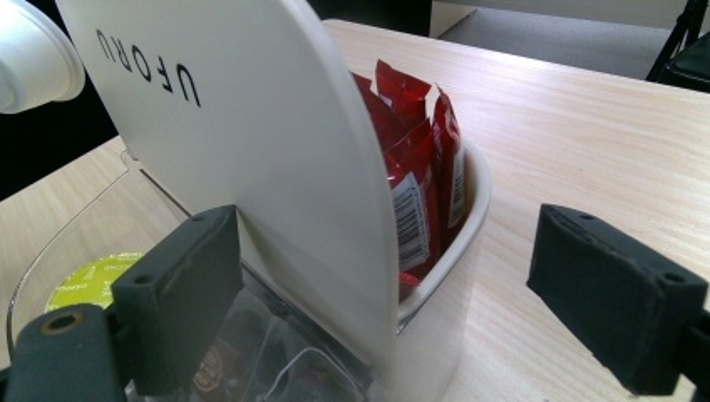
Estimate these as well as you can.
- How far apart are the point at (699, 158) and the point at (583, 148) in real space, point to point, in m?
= 0.076
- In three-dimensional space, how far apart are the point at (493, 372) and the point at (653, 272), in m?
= 0.159
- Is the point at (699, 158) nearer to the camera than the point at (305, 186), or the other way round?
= point at (305, 186)
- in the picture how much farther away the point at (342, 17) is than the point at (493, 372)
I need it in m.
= 0.870
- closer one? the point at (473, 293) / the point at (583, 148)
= point at (473, 293)
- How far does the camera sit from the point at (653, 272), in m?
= 0.063
